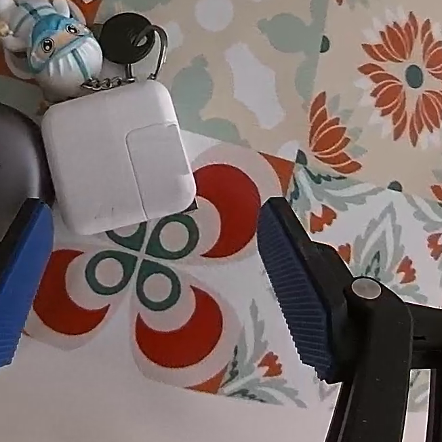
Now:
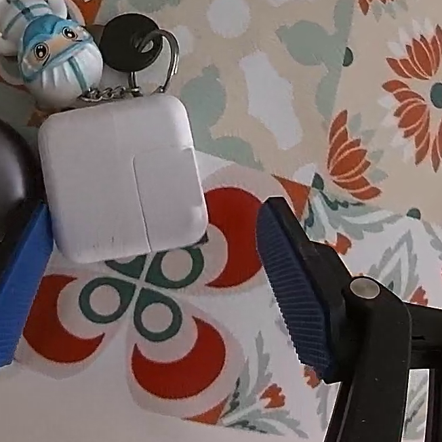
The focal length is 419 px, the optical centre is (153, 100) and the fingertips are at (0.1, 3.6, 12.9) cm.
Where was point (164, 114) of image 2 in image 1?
[152, 98]
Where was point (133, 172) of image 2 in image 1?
[127, 151]
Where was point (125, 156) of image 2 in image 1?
[120, 137]
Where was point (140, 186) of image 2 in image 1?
[134, 162]
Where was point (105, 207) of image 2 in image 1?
[104, 183]
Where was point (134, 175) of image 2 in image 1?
[128, 154]
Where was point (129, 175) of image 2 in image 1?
[124, 154]
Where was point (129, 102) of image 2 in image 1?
[121, 88]
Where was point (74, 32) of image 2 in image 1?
[76, 29]
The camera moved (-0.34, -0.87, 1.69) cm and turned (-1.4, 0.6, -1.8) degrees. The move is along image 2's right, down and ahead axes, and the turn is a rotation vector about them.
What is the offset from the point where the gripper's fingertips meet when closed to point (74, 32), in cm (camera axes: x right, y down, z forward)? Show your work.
In image 1: (76, 29)
Lens distortion: too large to triangulate
Estimated depth ≈ 12.7 cm
Right of the camera = (x − centre x) × depth ÷ focal length = (74 − 153) × 12.7 ÷ 419 = -2.4 cm
Down from the camera = (y − centre y) × depth ÷ focal length = (32 − 100) × 12.7 ÷ 419 = -2.1 cm
From the fingertips = (right, down, depth) − fingertips = (-2.4, -2.1, 12.7) − (0.1, 3.6, 12.9) = (-2.5, -5.7, -0.2) cm
If I closed now, would that point be between the fingertips? no
